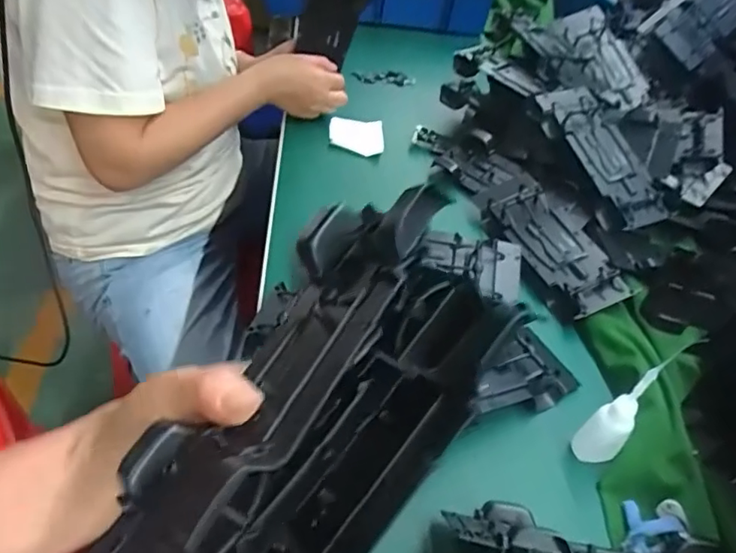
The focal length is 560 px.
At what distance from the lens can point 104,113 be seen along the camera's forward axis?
576 mm

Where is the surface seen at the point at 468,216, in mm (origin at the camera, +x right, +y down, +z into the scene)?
(115, -68, 642)

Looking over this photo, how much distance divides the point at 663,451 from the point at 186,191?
61.1 centimetres

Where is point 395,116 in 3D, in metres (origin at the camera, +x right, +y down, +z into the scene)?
(0.043, -0.254, 0.890)

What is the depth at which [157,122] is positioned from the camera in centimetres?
60.2

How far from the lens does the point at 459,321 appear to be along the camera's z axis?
0.23 meters

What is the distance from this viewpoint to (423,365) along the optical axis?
0.740ft

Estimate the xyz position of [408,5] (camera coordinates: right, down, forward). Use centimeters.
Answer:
(7.2, -48.6, 100.6)

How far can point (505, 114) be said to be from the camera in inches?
29.08

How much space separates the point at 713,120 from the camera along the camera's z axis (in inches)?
26.10

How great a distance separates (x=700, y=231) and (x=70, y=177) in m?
0.75

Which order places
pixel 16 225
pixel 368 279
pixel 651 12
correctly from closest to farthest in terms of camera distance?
pixel 368 279, pixel 651 12, pixel 16 225

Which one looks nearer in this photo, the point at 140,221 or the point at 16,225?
the point at 140,221

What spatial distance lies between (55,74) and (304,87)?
0.891 feet

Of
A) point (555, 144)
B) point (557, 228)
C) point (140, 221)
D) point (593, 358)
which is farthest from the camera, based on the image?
point (140, 221)

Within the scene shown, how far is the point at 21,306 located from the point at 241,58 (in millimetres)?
862

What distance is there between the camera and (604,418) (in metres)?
0.41

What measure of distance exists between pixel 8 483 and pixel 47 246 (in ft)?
1.81

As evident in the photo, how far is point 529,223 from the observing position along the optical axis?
598 millimetres

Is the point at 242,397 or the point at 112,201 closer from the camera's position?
the point at 242,397

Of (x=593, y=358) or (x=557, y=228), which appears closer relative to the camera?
(x=593, y=358)

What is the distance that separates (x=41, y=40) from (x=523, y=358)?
0.55 m

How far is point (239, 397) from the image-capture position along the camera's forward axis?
0.22 m
